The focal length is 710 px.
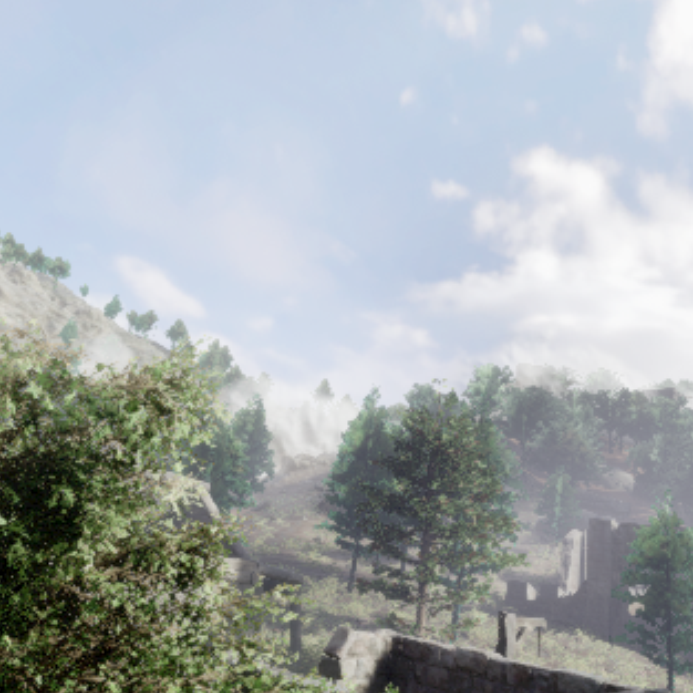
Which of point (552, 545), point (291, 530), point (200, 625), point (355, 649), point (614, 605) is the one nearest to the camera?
point (200, 625)

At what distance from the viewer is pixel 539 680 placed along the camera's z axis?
1297 cm

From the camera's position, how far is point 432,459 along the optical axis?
89.6ft

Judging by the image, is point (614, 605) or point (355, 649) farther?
point (614, 605)

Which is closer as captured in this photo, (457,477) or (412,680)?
(412,680)

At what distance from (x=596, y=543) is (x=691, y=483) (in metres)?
41.9

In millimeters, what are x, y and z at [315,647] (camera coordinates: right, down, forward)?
(-1362, 12880, 30351)

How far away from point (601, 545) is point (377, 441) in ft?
46.2

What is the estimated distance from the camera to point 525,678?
13146 mm

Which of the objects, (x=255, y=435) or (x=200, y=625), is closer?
(x=200, y=625)

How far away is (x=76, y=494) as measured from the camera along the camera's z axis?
5.49 metres

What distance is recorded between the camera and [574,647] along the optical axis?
35.1 m

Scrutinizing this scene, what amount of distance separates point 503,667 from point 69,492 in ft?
35.1

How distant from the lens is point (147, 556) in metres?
6.61

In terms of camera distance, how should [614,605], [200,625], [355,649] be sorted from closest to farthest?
[200,625], [355,649], [614,605]

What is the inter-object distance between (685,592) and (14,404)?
93.6 feet

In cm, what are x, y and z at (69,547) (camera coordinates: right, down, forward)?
(-203, 150, 519)

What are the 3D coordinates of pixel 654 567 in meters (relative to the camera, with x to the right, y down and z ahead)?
(12.13, 8.87, 28.50)

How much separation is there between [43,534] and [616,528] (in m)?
40.8

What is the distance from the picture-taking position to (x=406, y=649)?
15.0m

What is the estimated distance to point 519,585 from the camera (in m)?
42.4

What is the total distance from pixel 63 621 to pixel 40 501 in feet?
4.87

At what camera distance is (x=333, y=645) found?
1452cm
